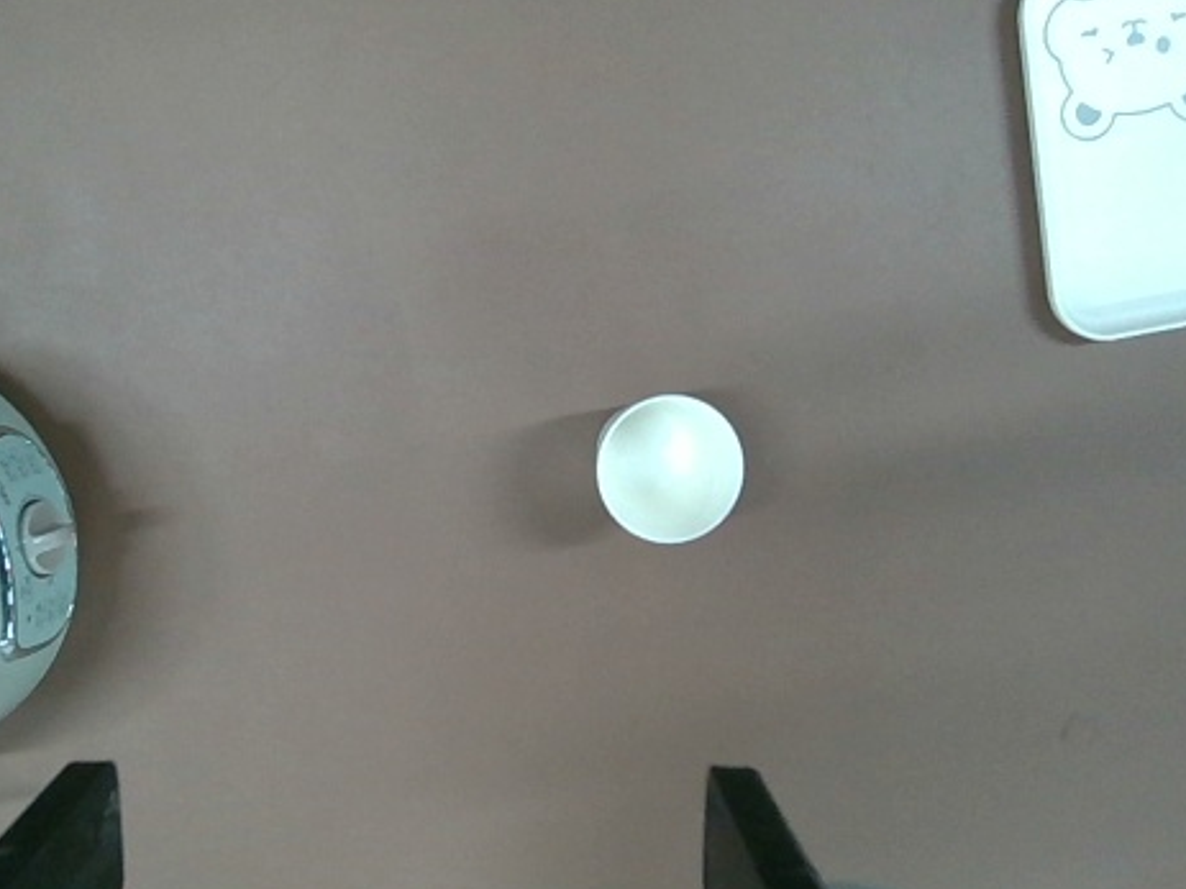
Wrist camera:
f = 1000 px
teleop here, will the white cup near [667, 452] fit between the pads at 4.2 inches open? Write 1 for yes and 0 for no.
1
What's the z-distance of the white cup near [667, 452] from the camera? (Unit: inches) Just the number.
20.8
